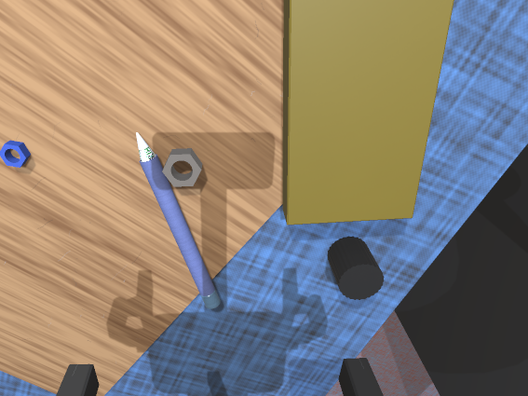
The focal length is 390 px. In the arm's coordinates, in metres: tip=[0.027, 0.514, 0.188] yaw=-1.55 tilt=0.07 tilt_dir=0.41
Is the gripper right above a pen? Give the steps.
Pen: pixel (177, 223)
Spot straight below the gripper: (223, 205)
Error right in the picture ≈ -0.027 m
Error up in the picture ≈ -0.007 m
Picture right, in the arm's axes = (cos(yaw), sin(yaw)) = (cos(-1.55), sin(-1.55)) = (0.021, -1.000)
Picture up, in the arm's axes = (-sin(yaw), cos(yaw)) = (1.000, 0.021)
Move = error right × picture right + error up × picture up = -0.027 × (0.021, -1.000) + (-0.007) × (1.000, 0.021) = (-0.008, 0.027) m
New position = tip + move = (0.027, 0.514) + (-0.008, 0.027) = (0.019, 0.541) m
Distance to move = √((-0.008)² + 0.027²) = 0.028 m
Lined up (within 0.02 m)? 0.028 ≥ 0.02, so no
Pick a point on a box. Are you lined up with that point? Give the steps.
Box: pixel (358, 105)
Spot straight below the gripper: (223, 205)
Error right in the picture ≈ 0.066 m
Error up in the picture ≈ 0.066 m
Picture right, in the arm's axes = (cos(yaw), sin(yaw)) = (cos(-1.55), sin(-1.55)) = (0.021, -1.000)
Picture up, in the arm's axes = (-sin(yaw), cos(yaw)) = (1.000, 0.021)
Move = error right × picture right + error up × picture up = 0.066 × (0.021, -1.000) + 0.066 × (1.000, 0.021) = (0.067, -0.065) m
New position = tip + move = (0.027, 0.514) + (0.067, -0.065) = (0.094, 0.449) m
Distance to move = √(0.067² + (-0.065)²) = 0.093 m
Lined up (within 0.02 m)? 0.093 ≥ 0.02, so no
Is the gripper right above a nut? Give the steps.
Nut: pixel (178, 176)
Spot straight below the gripper: (223, 205)
Error right in the picture ≈ -0.026 m
Error up in the picture ≈ 0.021 m
Picture right, in the arm's axes = (cos(yaw), sin(yaw)) = (cos(-1.55), sin(-1.55)) = (0.021, -1.000)
Picture up, in the arm's axes = (-sin(yaw), cos(yaw)) = (1.000, 0.021)
Move = error right × picture right + error up × picture up = -0.026 × (0.021, -1.000) + 0.021 × (1.000, 0.021) = (0.020, 0.026) m
New position = tip + move = (0.027, 0.514) + (0.020, 0.026) = (0.047, 0.540) m
Distance to move = √(0.020² + 0.026²) = 0.033 m
Lined up (within 0.02 m)? 0.033 ≥ 0.02, so no
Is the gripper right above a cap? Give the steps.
Cap: pixel (355, 268)
Spot straight below the gripper: (223, 205)
Error right in the picture ≈ 0.078 m
Error up in the picture ≈ -0.028 m
Picture right, in the arm's axes = (cos(yaw), sin(yaw)) = (cos(-1.55), sin(-1.55)) = (0.021, -1.000)
Picture up, in the arm's axes = (-sin(yaw), cos(yaw)) = (1.000, 0.021)
Move = error right × picture right + error up × picture up = 0.078 × (0.021, -1.000) + (-0.028) × (1.000, 0.021) = (-0.026, -0.079) m
New position = tip + move = (0.027, 0.514) + (-0.026, -0.079) = (0.001, 0.435) m
Distance to move = √((-0.026)² + (-0.079)²) = 0.083 m
Lined up (within 0.02 m)? 0.083 ≥ 0.02, so no
